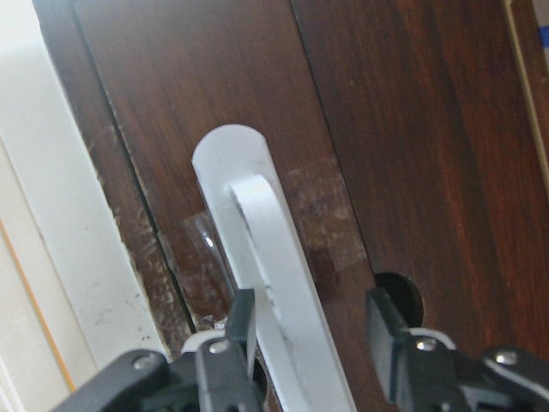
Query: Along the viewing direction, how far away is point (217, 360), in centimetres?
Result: I'd estimate 10.1 centimetres.
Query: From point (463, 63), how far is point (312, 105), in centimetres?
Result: Looks like 7.3 centimetres.
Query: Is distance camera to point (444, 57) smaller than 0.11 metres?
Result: No
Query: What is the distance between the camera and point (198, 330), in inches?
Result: Roughly 6.4 inches.
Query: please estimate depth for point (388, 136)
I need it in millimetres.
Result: Close to 175 millimetres.
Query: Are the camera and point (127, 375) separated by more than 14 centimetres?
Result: No
